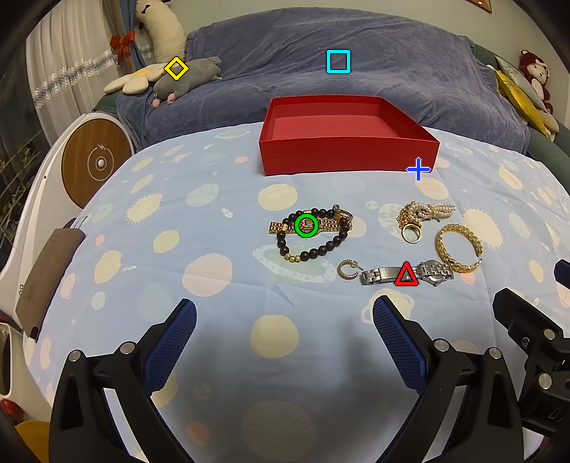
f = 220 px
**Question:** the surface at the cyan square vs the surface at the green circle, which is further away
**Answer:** the surface at the cyan square

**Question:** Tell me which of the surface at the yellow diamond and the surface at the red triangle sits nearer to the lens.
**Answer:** the surface at the red triangle

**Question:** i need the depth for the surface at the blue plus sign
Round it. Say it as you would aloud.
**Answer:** twenty-five centimetres

